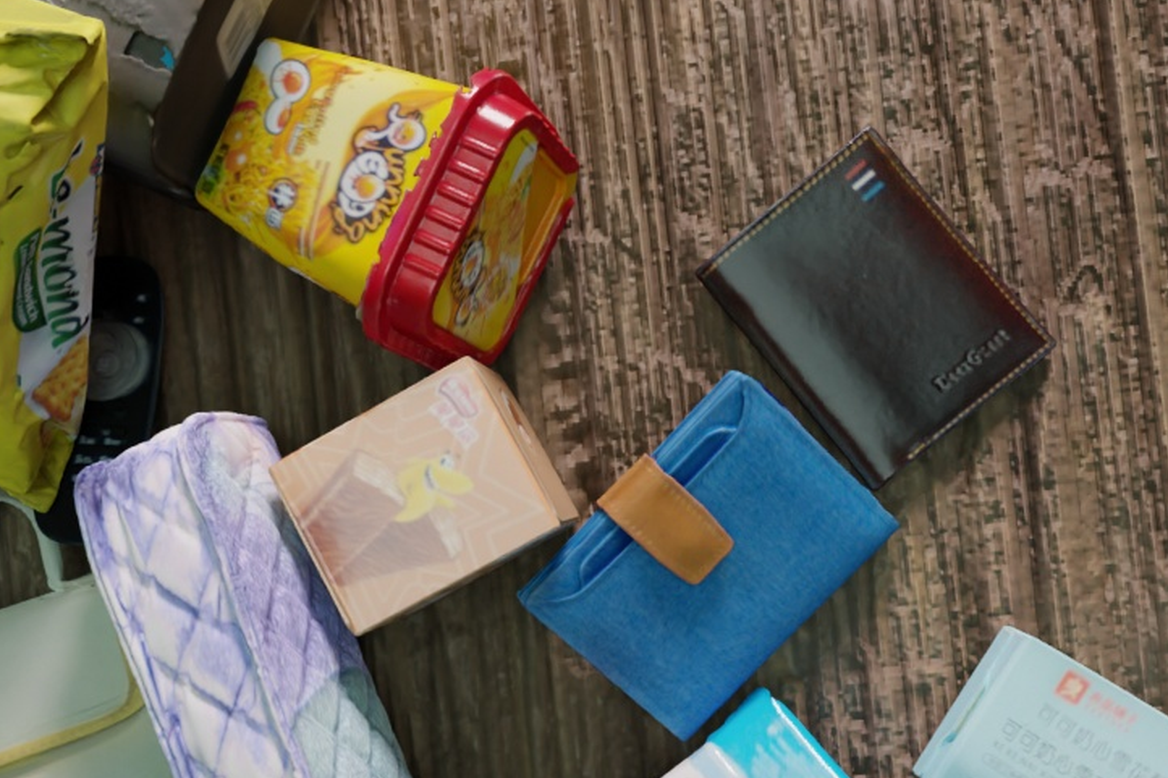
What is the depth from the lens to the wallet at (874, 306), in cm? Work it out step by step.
Opposite edges: (782, 196), (966, 416)
Real span across the line of sight ≈ 12.1 cm
Apparent span = √((966 - 782)² + (416 - 196)²) = 287 px
Focal length ≈ 1480 px
Distance from the camera = focal length × real span / apparent span = 1480 × 12.1 / 287 = 62.4 cm
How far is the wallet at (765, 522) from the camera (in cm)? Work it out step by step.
Opposite edges: (819, 442), (595, 668)
Real span across the line of sight ≈ 13.3 cm
Apparent span = √((819 - 595)² + (668 - 442)²) = 318 px
Distance from the camera = focal length × real span / apparent span = 1480 × 13.3 / 318 = 61.9 cm
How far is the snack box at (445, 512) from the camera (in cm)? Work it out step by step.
Opposite edges: (309, 553), (535, 432)
Real span across the line of sight ≈ 10.7 cm
Apparent span = √((535 - 309)² + (553 - 432)²) = 256 px
Distance from the camera = focal length × real span / apparent span = 1480 × 10.7 / 256 = 61.9 cm
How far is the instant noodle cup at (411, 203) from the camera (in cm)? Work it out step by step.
Opposite edges: (234, 104), (547, 262)
Real span across the line of sight ≈ 14.6 cm
Apparent span = √((547 - 234)² + (262 - 104)²) = 351 px
Distance from the camera = focal length × real span / apparent span = 1480 × 14.6 / 351 = 61.6 cm
